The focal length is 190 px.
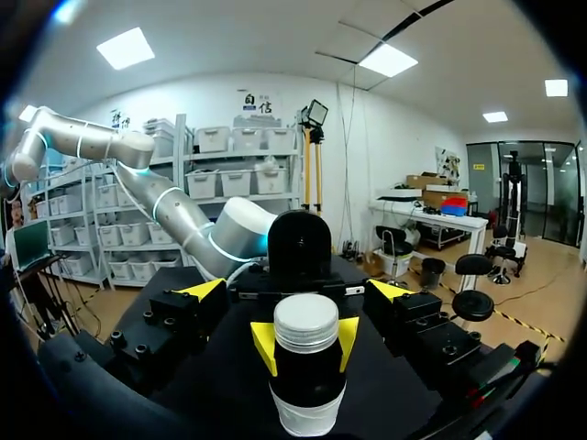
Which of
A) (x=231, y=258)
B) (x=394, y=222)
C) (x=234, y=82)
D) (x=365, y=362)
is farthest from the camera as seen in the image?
(x=394, y=222)

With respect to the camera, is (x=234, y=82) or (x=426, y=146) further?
(x=426, y=146)

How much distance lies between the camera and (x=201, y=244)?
33.0 centimetres

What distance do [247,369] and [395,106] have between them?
3.681 m

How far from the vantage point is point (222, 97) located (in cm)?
194.0

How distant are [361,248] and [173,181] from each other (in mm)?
2567

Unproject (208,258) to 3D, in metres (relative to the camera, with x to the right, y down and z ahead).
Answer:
(-0.164, 0.078, 0.324)

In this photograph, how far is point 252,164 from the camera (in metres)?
2.053

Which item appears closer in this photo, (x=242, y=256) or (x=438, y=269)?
(x=242, y=256)

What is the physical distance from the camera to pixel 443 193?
90.05 inches

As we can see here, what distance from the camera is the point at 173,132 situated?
1599mm

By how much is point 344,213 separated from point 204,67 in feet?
8.814

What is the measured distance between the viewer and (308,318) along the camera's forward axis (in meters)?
0.098

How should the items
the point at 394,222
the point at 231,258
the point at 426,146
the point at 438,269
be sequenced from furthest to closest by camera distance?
the point at 426,146 > the point at 394,222 > the point at 438,269 > the point at 231,258

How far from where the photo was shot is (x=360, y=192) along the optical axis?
2605 mm

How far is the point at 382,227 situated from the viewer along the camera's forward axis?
156.5 cm

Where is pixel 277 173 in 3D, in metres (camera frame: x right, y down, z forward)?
(-0.183, -0.378, 1.708)

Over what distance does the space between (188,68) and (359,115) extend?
2451 millimetres

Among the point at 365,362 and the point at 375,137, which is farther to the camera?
the point at 375,137

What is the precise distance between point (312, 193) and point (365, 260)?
3.477 ft

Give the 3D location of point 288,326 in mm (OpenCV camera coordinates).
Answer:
(-5, 60, 92)

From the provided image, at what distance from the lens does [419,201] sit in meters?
2.042

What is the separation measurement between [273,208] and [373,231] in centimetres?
153.7
